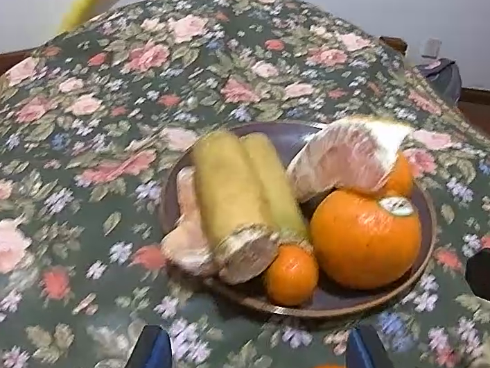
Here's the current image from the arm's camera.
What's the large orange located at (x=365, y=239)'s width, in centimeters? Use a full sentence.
Edge to edge, the large orange located at (x=365, y=239) spans 6.4 cm.
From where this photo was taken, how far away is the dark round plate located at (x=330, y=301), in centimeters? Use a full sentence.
The estimated depth of the dark round plate located at (x=330, y=301) from the camera is 24.7 cm.
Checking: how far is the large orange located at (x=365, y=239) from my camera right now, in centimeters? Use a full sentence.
The camera is separated from the large orange located at (x=365, y=239) by 22.5 cm.
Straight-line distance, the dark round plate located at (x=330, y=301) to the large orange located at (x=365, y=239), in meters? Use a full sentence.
The straight-line distance between the dark round plate located at (x=330, y=301) and the large orange located at (x=365, y=239) is 0.046 m.
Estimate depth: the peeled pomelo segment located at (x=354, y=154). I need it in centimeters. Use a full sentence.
The camera is separated from the peeled pomelo segment located at (x=354, y=154) by 24.6 cm.
